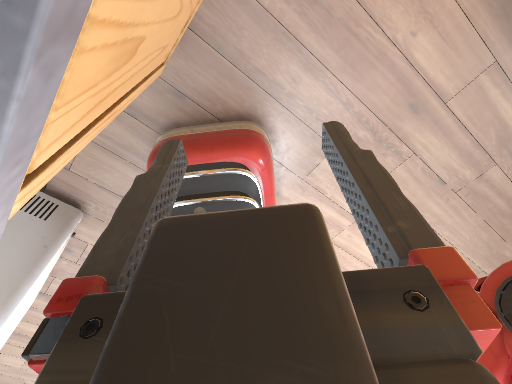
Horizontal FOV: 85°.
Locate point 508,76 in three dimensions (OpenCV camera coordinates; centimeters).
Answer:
(90.3, -41.3, 100.4)

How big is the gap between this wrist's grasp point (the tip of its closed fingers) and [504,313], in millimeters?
191

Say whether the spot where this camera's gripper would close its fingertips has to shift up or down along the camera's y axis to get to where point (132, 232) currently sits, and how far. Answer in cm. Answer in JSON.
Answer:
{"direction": "down", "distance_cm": 4.3}

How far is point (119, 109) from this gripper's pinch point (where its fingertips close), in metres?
0.491

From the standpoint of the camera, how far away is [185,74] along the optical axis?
0.977 meters

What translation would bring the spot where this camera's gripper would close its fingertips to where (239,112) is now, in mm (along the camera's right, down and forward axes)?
(-60, -271, 894)

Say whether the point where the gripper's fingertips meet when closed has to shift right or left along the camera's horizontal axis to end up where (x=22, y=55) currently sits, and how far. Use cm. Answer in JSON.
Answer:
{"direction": "left", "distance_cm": 9.3}

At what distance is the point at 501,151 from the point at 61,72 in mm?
1539

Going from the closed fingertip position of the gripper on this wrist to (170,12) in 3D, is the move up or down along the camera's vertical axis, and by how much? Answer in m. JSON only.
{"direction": "up", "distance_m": 0.274}

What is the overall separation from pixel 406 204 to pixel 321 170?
3.776 feet

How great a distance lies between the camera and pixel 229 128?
1000 mm

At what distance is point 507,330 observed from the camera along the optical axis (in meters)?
0.174

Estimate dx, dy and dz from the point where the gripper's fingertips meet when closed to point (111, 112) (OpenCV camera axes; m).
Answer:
(-0.254, -0.112, 0.332)

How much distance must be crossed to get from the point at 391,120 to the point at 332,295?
1211 mm

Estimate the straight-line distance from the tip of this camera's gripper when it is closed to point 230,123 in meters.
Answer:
0.903

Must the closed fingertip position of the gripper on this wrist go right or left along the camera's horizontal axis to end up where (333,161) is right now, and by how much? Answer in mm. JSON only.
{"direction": "right", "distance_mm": 41}

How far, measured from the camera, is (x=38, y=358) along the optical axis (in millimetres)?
66

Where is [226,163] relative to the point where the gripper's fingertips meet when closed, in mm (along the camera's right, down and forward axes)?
(-94, -64, 743)

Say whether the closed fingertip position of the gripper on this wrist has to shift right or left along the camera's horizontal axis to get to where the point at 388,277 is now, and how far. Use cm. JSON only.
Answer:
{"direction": "right", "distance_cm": 3.1}

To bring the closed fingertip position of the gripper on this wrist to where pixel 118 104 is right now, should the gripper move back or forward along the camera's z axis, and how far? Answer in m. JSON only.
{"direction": "forward", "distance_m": 0.356}
